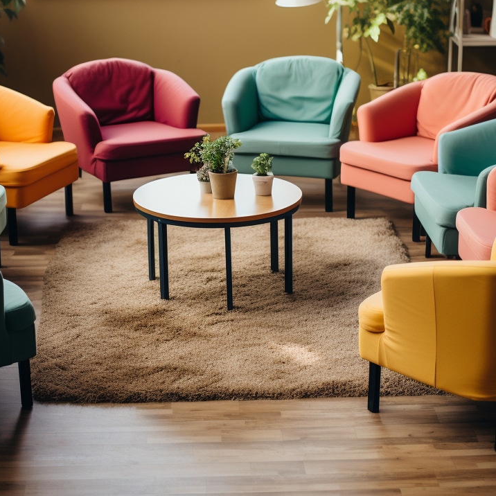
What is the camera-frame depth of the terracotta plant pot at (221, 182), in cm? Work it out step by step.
Edges: (230, 168), (230, 199)
Physical size parallel to the image plane: about 15.1 cm
Apparent size = 199 - 168 = 31 px
Focal length: about 910 px
Depth = focal length * physical size / apparent size = 910 * 15.1 / 31 = 443.3 cm
